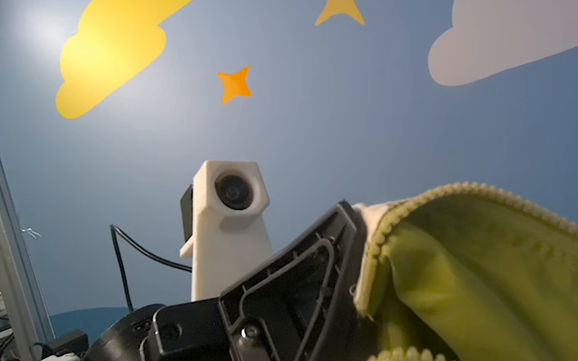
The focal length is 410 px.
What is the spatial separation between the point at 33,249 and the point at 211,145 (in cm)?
30.0

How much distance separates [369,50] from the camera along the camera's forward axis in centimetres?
63.9

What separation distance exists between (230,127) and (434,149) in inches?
12.68

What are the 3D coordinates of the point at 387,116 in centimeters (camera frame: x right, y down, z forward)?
(15.9, -9.5, 63.3)

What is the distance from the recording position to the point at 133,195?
26.41 inches

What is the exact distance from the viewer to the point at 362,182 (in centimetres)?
63.5

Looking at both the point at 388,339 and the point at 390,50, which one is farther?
the point at 390,50

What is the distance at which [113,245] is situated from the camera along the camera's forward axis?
66.9cm

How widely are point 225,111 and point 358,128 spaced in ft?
0.684

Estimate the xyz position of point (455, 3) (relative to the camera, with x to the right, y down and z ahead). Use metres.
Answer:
(0.270, -0.267, 0.626)

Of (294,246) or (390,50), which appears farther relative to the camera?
(390,50)

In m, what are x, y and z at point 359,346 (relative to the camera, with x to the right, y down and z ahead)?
(0.024, 0.050, 0.131)

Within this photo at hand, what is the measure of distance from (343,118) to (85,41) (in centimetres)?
41.0

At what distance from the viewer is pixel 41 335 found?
66.3 centimetres

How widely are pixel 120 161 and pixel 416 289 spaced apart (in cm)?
63.4

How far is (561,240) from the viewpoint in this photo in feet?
0.360

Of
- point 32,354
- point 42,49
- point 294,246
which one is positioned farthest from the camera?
point 42,49

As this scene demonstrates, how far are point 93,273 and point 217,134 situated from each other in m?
0.270

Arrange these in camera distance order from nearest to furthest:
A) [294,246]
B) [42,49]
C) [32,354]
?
[294,246] < [32,354] < [42,49]

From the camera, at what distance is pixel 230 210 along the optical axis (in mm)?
212

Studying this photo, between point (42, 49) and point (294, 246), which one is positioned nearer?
point (294, 246)

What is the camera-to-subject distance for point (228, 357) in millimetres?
170

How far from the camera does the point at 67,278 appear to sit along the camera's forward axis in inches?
26.69
